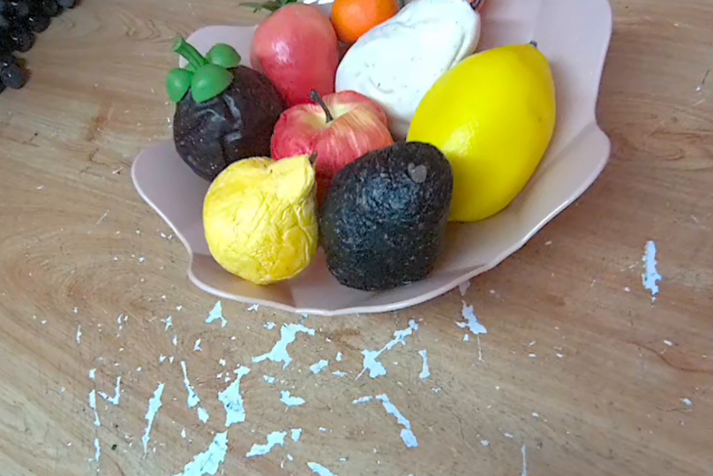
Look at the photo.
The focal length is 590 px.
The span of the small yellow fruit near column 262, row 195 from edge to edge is 0.050 meters.
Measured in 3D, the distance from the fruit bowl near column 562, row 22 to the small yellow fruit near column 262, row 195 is 0.185 meters.
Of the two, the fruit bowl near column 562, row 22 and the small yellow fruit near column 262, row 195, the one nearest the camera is the small yellow fruit.
